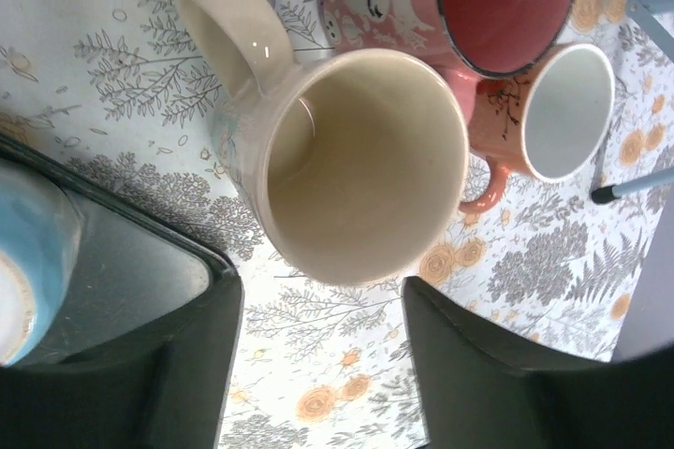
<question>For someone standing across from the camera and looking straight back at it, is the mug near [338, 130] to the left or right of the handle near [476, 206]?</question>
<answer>Right</answer>
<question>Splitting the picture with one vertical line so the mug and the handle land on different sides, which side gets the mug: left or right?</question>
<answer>Left</answer>
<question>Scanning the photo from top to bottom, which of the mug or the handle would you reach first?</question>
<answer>The mug</answer>
